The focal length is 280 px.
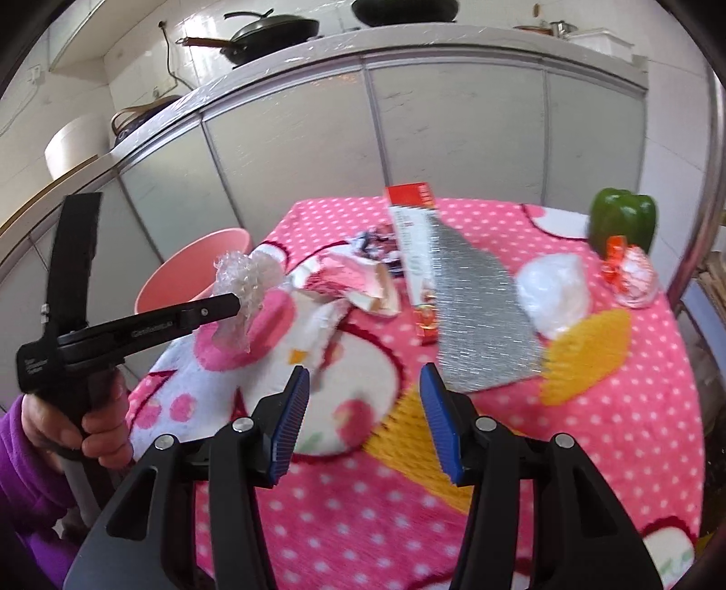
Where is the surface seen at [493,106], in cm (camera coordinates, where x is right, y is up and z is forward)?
(27.0, 40.2, 43.4)

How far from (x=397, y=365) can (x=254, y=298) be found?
0.127 m

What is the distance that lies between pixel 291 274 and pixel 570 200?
70.3cm

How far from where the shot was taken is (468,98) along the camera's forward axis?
432 millimetres

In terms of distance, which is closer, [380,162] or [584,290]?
[584,290]

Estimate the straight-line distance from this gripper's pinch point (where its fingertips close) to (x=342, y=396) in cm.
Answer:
6.3

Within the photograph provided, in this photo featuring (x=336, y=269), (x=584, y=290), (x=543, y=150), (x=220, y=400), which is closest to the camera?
(x=584, y=290)

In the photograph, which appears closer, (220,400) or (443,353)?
(443,353)

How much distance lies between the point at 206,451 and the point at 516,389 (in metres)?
0.174

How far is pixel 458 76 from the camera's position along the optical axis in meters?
0.401

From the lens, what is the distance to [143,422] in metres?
0.175

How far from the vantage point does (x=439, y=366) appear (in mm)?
170

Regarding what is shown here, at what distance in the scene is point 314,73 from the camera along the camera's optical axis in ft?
1.378

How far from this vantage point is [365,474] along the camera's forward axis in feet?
0.456

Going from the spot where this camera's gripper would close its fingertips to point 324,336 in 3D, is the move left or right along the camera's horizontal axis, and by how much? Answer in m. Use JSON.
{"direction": "left", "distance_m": 0.030}

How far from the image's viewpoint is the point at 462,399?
9.1cm

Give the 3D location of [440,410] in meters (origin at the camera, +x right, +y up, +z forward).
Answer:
(0.026, -0.037, 0.087)

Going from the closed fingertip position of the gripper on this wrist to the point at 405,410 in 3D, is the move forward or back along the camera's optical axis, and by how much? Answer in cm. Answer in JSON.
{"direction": "forward", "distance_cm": 2.8}

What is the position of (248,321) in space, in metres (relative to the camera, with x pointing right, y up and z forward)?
(-0.094, -0.018, 0.215)

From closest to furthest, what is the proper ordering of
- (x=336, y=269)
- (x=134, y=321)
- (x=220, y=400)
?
1. (x=134, y=321)
2. (x=220, y=400)
3. (x=336, y=269)

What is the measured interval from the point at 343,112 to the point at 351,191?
0.185 meters

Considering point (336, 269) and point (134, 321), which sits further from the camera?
point (336, 269)

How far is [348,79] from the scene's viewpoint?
0.430m

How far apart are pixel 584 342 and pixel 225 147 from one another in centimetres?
71.7

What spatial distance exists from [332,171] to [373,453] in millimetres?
573

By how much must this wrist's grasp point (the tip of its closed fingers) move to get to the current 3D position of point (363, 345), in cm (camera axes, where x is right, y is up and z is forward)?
(-0.2, 0.1, 8.4)

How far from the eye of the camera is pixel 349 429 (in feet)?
0.536
